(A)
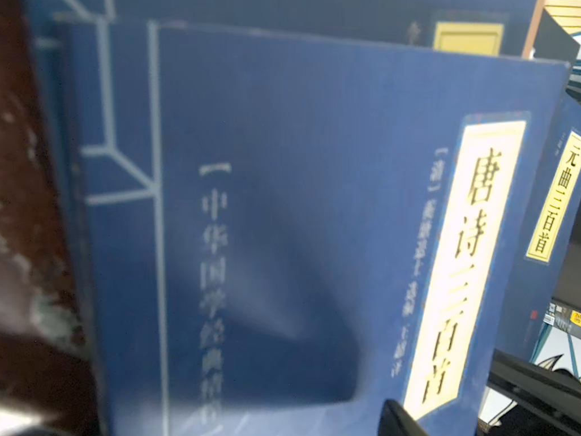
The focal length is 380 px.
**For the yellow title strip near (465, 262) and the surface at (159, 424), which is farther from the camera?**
The yellow title strip near (465, 262).

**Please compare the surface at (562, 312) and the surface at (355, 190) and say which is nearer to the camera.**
The surface at (355, 190).

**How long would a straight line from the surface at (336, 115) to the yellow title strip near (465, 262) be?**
2.7 inches.

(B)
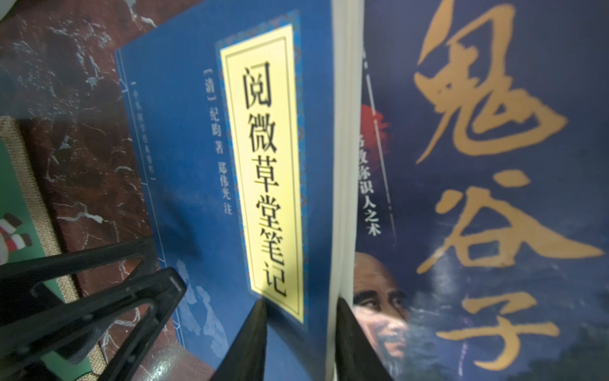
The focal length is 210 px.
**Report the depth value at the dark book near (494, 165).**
2.7 inches.

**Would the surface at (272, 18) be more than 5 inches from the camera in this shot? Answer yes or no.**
No.

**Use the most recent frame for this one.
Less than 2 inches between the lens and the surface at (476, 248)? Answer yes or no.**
No.

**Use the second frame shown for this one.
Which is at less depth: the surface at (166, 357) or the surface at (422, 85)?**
The surface at (422, 85).

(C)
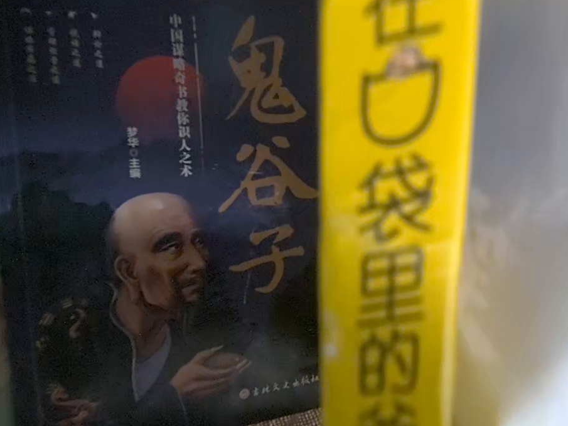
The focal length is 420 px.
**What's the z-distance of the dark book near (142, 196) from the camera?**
8.2 inches.

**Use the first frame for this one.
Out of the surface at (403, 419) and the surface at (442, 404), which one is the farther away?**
The surface at (442, 404).

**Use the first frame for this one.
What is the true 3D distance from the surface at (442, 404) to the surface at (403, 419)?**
2.2 inches.

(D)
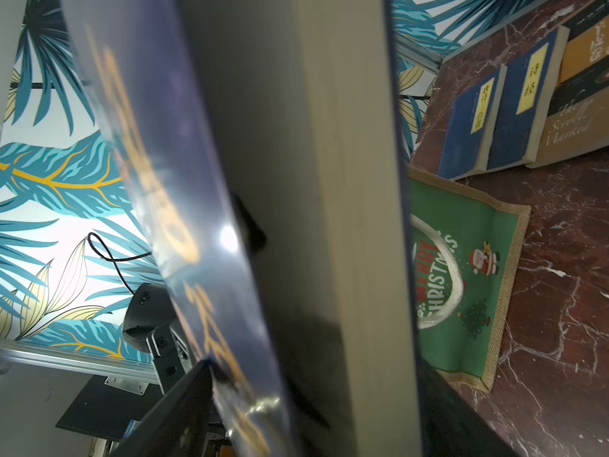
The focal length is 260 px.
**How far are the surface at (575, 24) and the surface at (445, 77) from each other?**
11.8 inches.

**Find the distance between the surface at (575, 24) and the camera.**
13.9 inches.

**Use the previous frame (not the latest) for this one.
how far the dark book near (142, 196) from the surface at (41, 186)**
1.4 inches.

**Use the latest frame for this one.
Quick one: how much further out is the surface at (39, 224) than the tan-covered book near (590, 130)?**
12.6 inches.

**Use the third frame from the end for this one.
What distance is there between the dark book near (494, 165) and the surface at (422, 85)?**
1.3 inches.

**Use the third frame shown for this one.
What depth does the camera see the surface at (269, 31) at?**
8.1 inches.

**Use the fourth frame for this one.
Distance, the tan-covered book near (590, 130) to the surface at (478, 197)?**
5.2 inches.

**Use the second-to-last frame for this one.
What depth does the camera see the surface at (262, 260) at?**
8.9 inches.

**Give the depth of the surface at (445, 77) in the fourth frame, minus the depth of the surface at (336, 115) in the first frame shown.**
22.3 inches.

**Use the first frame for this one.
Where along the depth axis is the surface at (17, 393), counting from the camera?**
2.8 inches.

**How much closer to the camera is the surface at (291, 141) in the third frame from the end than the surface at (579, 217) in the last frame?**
9.2 inches.

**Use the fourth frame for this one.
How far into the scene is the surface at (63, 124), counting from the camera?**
23.2 inches.

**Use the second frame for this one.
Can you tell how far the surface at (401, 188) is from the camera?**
3.2 inches.

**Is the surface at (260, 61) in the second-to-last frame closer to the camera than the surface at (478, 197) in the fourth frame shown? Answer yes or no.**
Yes.

